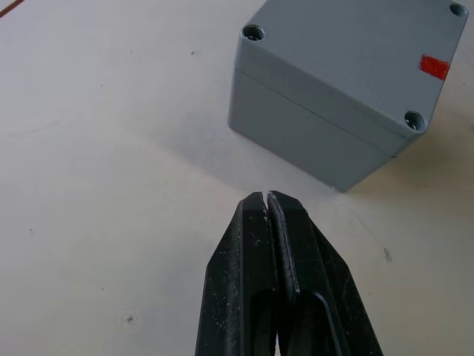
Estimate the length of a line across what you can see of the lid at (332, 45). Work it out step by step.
Real span ≈ 7.3 cm
Edges: (253, 17), (441, 85)
Span in the image = √((441 − 253)² + (85 − 17)²) = 200 px
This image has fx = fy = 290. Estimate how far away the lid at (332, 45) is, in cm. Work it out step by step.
Depth = focal length × real span ÷ span in the image = 290 × 7.3 ÷ 200 = 10.6 cm
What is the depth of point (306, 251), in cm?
6.5
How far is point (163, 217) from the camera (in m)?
0.128
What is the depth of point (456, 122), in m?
0.168
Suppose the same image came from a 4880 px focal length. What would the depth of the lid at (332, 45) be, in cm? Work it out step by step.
Depth = focal length × real span ÷ span in the image = 4880 × 7.3 ÷ 200 = 178.1 cm
